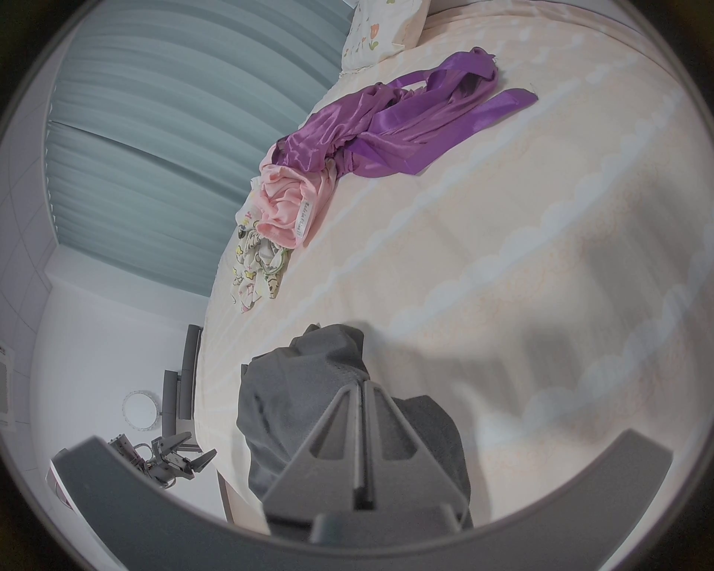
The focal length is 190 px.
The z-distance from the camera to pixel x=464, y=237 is 0.11 meters.
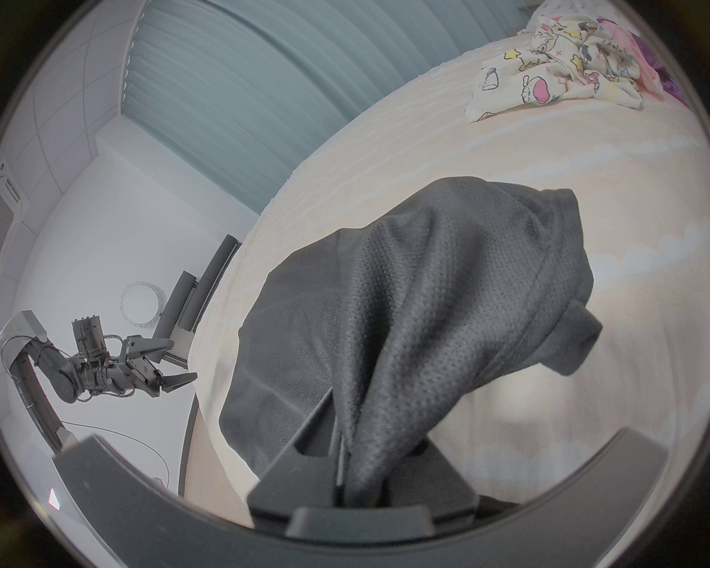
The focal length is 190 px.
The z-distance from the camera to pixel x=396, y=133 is 0.28 meters.
